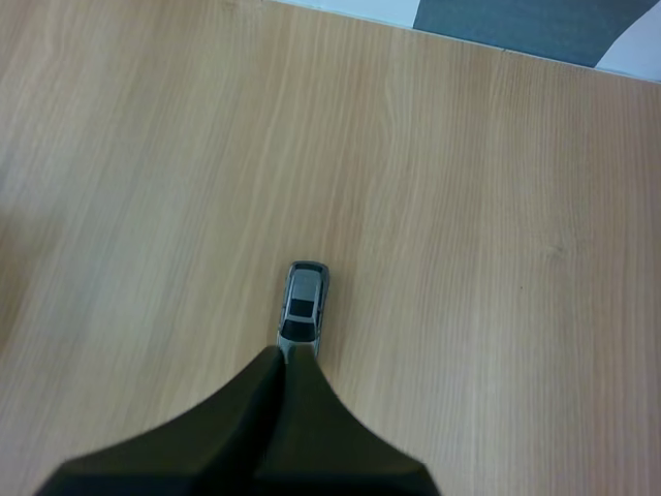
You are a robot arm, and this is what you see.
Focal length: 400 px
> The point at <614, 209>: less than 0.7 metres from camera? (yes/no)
yes
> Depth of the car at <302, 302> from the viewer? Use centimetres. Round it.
approximately 24 centimetres
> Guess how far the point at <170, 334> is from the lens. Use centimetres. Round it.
approximately 25 centimetres
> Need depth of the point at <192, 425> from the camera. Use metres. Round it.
approximately 0.07 metres
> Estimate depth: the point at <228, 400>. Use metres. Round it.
approximately 0.08 metres
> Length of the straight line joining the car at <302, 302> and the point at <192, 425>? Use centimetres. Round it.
approximately 17 centimetres
